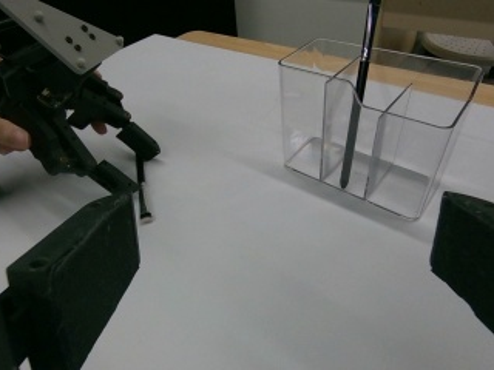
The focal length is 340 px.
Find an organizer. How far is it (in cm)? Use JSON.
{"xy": [422, 88], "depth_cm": 24.9}
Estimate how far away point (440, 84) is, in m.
0.24
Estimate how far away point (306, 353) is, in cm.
19.4
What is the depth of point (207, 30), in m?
1.58
